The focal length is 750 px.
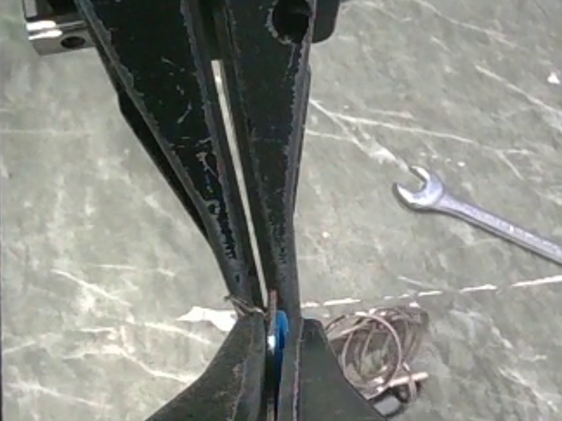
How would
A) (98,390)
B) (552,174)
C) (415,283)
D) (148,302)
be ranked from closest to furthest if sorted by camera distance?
(98,390) < (148,302) < (415,283) < (552,174)

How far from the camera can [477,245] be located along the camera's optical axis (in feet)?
1.721

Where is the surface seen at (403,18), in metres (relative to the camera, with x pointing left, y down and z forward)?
(-0.102, -0.159, 0.628)

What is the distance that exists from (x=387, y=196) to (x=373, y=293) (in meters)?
0.077

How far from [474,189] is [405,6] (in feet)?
0.597

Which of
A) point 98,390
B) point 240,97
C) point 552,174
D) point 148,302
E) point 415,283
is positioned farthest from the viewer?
point 552,174

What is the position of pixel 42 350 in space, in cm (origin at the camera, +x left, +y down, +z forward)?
(13.6, 8.1, 43.3)

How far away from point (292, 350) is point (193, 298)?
0.352m

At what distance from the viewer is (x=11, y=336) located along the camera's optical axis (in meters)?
0.434

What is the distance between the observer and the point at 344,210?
20.42 inches

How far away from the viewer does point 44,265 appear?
1.512 ft

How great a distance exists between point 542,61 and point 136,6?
1.842 ft

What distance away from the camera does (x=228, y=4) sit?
138 mm

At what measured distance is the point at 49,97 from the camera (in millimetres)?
524

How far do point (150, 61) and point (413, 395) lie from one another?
1.180ft

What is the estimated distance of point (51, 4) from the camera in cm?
18.4

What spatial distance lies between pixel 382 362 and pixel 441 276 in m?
0.081

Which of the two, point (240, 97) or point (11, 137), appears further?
point (11, 137)

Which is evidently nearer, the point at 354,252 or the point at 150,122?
the point at 150,122

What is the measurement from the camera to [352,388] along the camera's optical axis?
0.333ft

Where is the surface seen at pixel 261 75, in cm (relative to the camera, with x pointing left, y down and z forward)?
(0.4, -2.6, 14.7)

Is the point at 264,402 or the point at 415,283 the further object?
the point at 415,283

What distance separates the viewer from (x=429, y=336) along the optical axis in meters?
0.481
